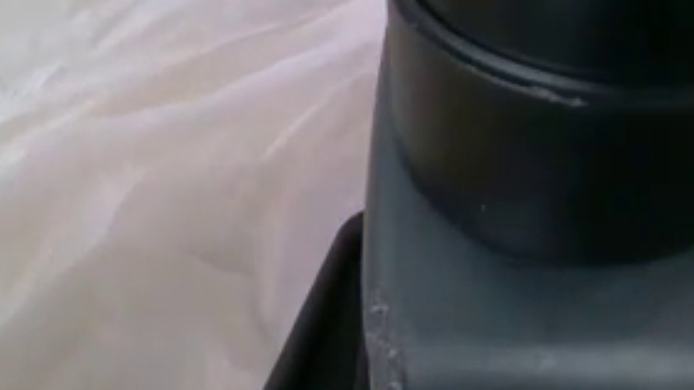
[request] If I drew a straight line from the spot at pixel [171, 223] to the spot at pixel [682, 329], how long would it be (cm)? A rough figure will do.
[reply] about 13 centimetres
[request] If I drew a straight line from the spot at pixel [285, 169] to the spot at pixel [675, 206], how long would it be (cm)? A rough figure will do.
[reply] about 13 centimetres
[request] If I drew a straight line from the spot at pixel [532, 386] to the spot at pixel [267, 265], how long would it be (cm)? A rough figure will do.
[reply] about 12 centimetres
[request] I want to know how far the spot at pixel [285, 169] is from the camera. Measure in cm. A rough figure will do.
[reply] about 19 centimetres
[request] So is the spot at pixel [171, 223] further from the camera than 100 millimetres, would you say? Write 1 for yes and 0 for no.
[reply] 1
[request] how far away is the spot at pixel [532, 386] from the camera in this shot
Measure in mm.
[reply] about 63 millimetres
